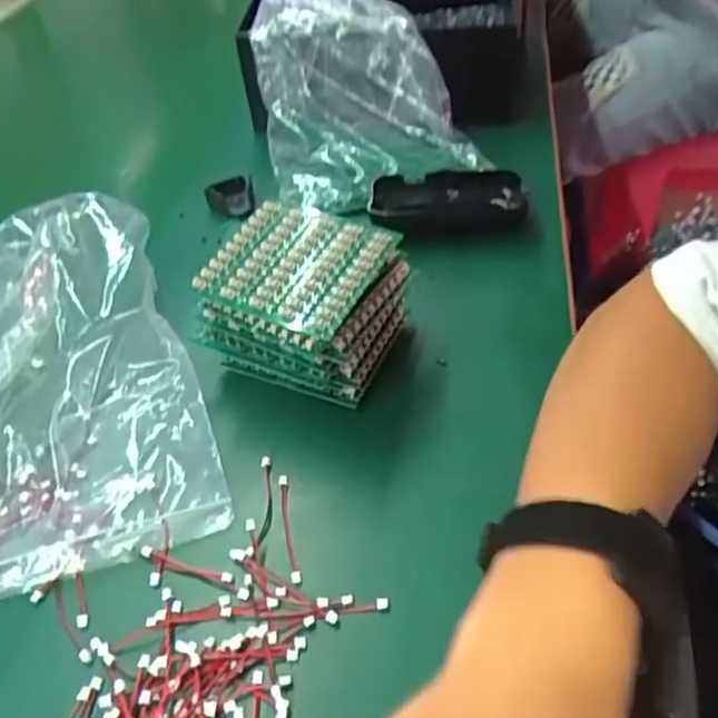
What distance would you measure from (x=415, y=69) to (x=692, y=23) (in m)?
0.672

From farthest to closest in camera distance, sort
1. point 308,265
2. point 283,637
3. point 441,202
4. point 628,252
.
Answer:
point 628,252, point 441,202, point 308,265, point 283,637

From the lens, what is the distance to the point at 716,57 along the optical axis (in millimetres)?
992

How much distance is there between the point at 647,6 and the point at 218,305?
100.2 centimetres

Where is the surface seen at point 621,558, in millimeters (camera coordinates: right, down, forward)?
(91, 68, 241)

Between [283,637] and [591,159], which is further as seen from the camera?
[591,159]

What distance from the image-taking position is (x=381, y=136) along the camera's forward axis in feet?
1.795

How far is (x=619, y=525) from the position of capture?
24.9 centimetres

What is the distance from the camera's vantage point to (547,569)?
245 millimetres

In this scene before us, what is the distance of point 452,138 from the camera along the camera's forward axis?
0.530m

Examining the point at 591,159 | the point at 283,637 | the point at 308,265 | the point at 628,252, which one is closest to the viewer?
the point at 283,637

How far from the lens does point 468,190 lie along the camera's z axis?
509 mm

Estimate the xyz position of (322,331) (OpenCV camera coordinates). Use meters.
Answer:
(-0.018, -0.014, 0.340)

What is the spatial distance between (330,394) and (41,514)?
157 millimetres

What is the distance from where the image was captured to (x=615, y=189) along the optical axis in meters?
1.152

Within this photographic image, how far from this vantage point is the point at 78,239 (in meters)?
0.413

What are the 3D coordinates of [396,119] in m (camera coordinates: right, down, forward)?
(0.030, -0.189, 0.544)

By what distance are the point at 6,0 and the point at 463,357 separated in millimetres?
978

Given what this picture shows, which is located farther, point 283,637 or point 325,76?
point 325,76

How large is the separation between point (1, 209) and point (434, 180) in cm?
111.9

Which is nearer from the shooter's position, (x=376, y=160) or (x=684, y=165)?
(x=376, y=160)

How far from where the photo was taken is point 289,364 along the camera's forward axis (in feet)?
1.233
